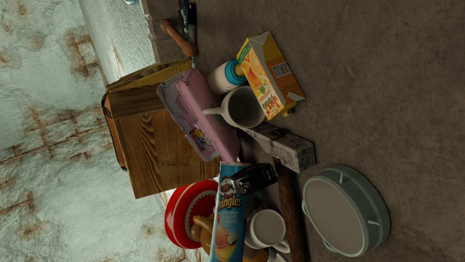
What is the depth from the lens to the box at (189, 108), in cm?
66.8
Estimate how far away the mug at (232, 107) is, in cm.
59.7
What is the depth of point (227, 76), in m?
0.580
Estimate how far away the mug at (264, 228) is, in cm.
72.3
